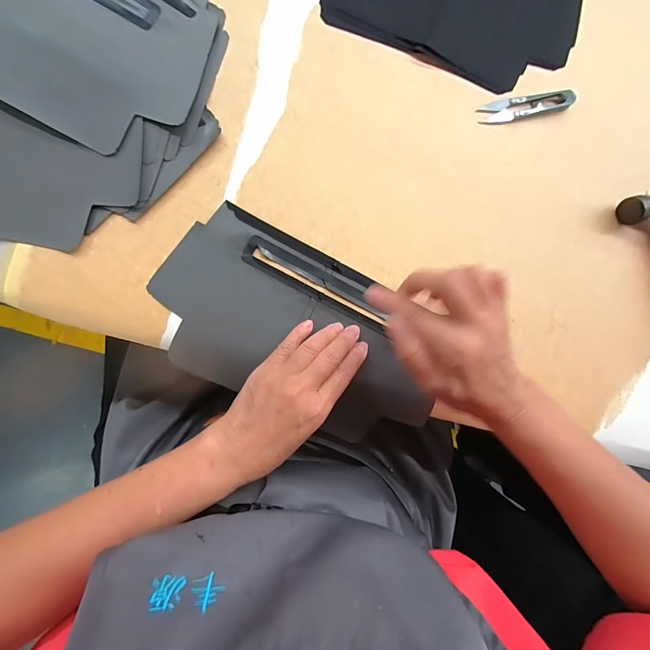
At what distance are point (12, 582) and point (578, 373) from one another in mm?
497

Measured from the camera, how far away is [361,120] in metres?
0.334

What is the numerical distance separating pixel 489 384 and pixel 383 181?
0.719 ft

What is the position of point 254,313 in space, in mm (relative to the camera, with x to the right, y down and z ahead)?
(-70, -11, 328)

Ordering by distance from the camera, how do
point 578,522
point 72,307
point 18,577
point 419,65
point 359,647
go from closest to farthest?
point 359,647 < point 18,577 < point 578,522 < point 72,307 < point 419,65

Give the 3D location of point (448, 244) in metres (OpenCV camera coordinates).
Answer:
(0.128, -0.084, 0.345)

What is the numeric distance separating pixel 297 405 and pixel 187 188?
0.230 metres

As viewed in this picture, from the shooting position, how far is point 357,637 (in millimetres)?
163

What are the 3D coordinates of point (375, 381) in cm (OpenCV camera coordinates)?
(5.1, 5.7, 33.4)

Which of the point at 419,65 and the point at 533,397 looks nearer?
the point at 533,397

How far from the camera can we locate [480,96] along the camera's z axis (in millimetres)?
348

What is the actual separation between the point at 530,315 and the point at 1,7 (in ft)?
1.825

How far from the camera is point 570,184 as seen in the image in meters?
0.354

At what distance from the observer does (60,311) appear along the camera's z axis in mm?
307

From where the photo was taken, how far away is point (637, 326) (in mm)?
360

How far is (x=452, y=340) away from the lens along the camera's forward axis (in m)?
0.237

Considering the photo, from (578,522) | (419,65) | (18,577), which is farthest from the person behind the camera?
(419,65)

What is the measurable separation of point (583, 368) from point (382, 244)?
0.820 ft

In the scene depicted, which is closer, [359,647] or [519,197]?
[359,647]

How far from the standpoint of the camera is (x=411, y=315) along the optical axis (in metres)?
0.249

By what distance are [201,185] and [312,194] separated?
4.20 inches

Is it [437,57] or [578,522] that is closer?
[578,522]

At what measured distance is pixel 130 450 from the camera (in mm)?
390
